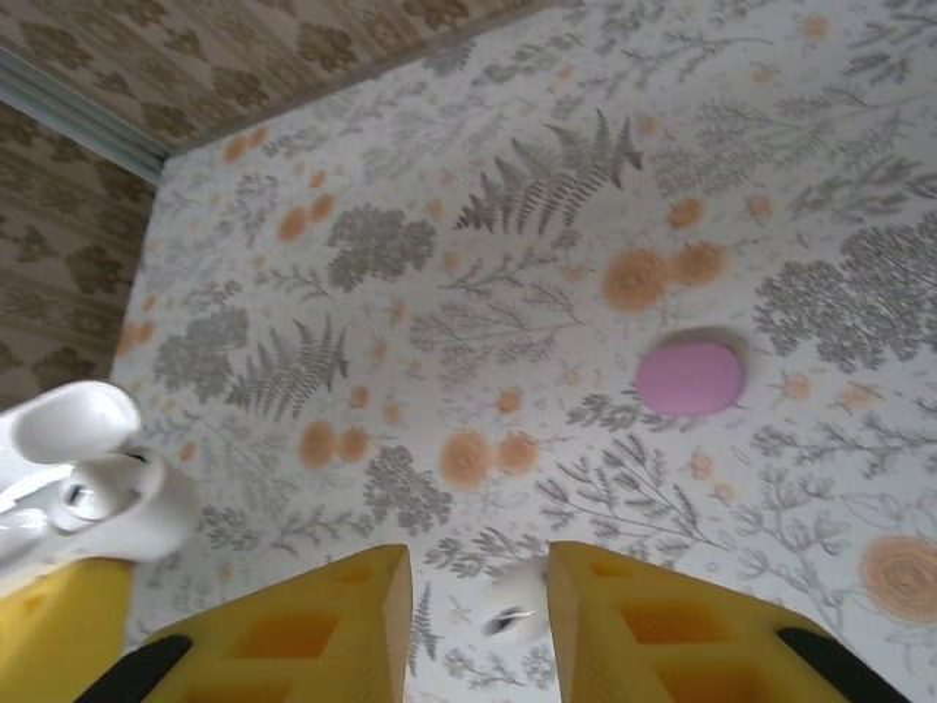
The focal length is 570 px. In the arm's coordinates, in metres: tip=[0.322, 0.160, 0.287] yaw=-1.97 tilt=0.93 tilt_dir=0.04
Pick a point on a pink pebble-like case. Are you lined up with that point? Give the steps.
Pink pebble-like case: pixel (691, 380)
Going straight down, the gripper lands at: (722, 567)
Offset right in the picture ≈ 0.003 m
Offset up in the picture ≈ 0.100 m
Picture right, in the arm's axes = (cos(yaw), sin(yaw)) = (cos(-1.97), sin(-1.97)) = (-0.389, -0.921)
Picture up, in the arm's axes = (-sin(yaw), cos(yaw)) = (0.921, -0.389)
Move = offset right × picture right + offset up × picture up = 0.003 × (-0.389, -0.921) + 0.100 × (0.921, -0.389) = (0.091, -0.042) m
New position = tip + move = (0.322, 0.160) + (0.091, -0.042) = (0.413, 0.118) m
Distance to move = √(0.091² + (-0.042)²) = 0.100 m
Lined up (within 0.02 m)? 0.100 ≥ 0.02, so no
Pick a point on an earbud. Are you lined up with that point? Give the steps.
Earbud: pixel (98, 489)
Going straight down, the gripper lands at: (722, 567)
Offset right in the picture ≈ -0.100 m
Offset up in the picture ≈ 0.020 m
Picture right, in the arm's axes = (cos(yaw), sin(yaw)) = (cos(-1.97), sin(-1.97)) = (-0.389, -0.921)
Picture up, in the arm's axes = (-sin(yaw), cos(yaw)) = (0.921, -0.389)
Move = offset right × picture right + offset up × picture up = -0.100 × (-0.389, -0.921) + 0.020 × (0.921, -0.389) = (0.057, 0.084) m
New position = tip + move = (0.322, 0.160) + (0.057, 0.084) = (0.379, 0.244) m
Distance to move = √(0.057² + 0.084²) = 0.102 m
Lined up (within 0.02 m)? 0.102 ≥ 0.02, so no
